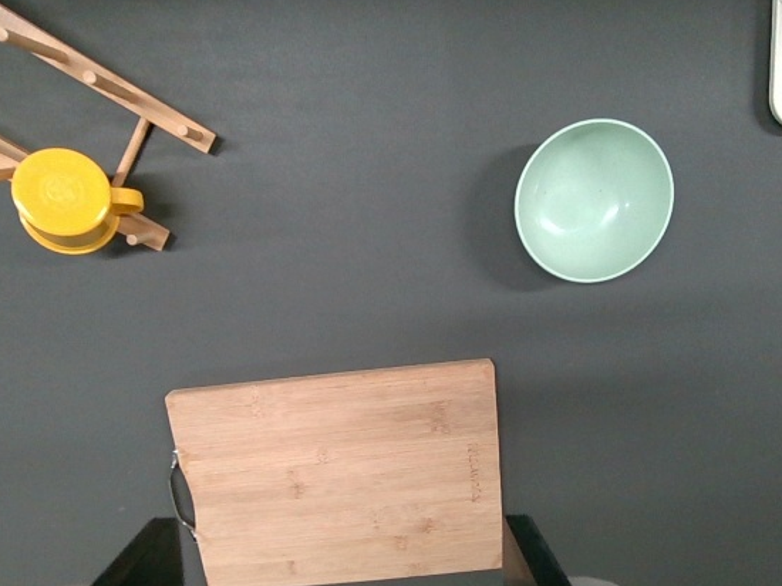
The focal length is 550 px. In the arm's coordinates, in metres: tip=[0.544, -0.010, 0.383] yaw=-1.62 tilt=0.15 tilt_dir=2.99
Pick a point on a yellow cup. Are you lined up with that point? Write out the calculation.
Yellow cup: pixel (68, 205)
Spot straight below the gripper: (373, 314)
Gap right in the image ≈ -0.226 m
Gap up in the image ≈ 0.108 m
Image right, in the arm's axes = (cos(yaw), sin(yaw)) = (cos(-1.62), sin(-1.62)) = (-0.049, -0.999)
Image up, in the arm's axes = (-sin(yaw), cos(yaw)) = (0.999, -0.049)
Move = gap right × image right + gap up × image up = -0.226 × (-0.049, -0.999) + 0.108 × (0.999, -0.049) = (0.119, 0.220) m
Target = tip + move = (0.544, -0.010) + (0.119, 0.220) = (0.663, 0.210) m
Distance to move = √(0.119² + 0.220²) = 0.250 m
Lined up (within 0.02 m)? 0.250 ≥ 0.02, so no
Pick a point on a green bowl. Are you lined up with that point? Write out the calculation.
Green bowl: pixel (593, 205)
Spot straight below the gripper: (373, 314)
Gap right in the image ≈ 0.204 m
Gap up in the image ≈ 0.100 m
Image right, in the arm's axes = (cos(yaw), sin(yaw)) = (cos(-1.62), sin(-1.62)) = (-0.049, -0.999)
Image up, in the arm's axes = (-sin(yaw), cos(yaw)) = (0.999, -0.049)
Move = gap right × image right + gap up × image up = 0.204 × (-0.049, -0.999) + 0.100 × (0.999, -0.049) = (0.090, -0.209) m
Target = tip + move = (0.544, -0.010) + (0.090, -0.209) = (0.634, -0.219) m
Distance to move = √(0.090² + (-0.209)²) = 0.228 m
Lined up (within 0.02 m)? 0.228 ≥ 0.02, so no
